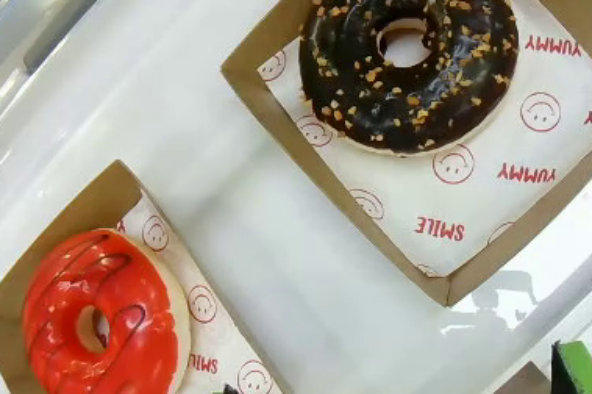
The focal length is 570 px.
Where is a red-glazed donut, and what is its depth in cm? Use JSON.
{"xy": [113, 386], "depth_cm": 23.5}
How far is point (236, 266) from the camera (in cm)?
25.7
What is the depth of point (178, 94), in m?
0.278
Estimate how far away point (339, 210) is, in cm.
24.7
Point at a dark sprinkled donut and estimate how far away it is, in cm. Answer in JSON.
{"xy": [400, 110], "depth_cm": 21.8}
